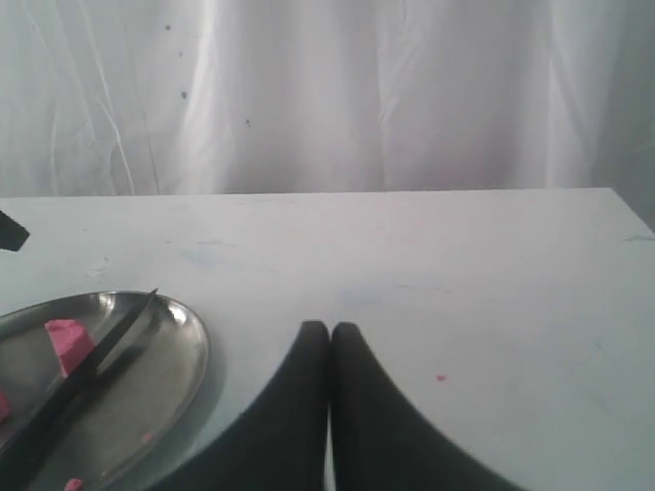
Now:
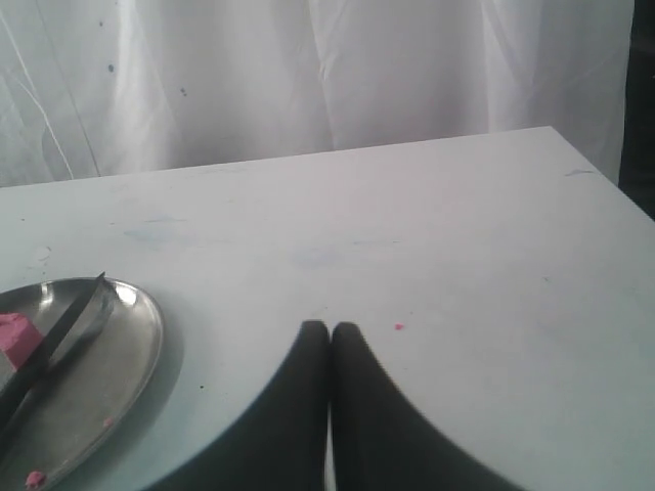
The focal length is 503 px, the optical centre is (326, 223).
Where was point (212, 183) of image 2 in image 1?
[265, 212]
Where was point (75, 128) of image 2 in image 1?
[143, 147]
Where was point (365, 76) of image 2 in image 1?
[425, 122]
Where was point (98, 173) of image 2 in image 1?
[158, 191]
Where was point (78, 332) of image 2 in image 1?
[125, 345]
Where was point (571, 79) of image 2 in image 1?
[636, 144]
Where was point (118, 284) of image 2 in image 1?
[168, 302]
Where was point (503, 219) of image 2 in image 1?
[557, 280]
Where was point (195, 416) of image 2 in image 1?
hidden
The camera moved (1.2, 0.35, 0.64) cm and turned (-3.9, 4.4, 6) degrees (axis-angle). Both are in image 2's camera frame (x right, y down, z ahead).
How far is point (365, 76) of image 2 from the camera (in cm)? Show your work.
Match in image 1: (425, 122)
Lens distortion: small
With the camera's turn undone = (425, 122) rotated by (3.9, -4.4, -6) degrees = (374, 79)
Disparity in x = 374 - 365 = 9 px, too small to triangulate
Depth by eye ~ 69.9 cm
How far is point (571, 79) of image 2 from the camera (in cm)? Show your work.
Match in image 1: (636, 144)
Lens distortion: small
With the camera's turn undone = (636, 144) rotated by (3.9, -4.4, -6) degrees = (578, 83)
Disparity in x = 578 - 571 = 7 px, too small to triangulate
Depth by eye ~ 67.4 cm
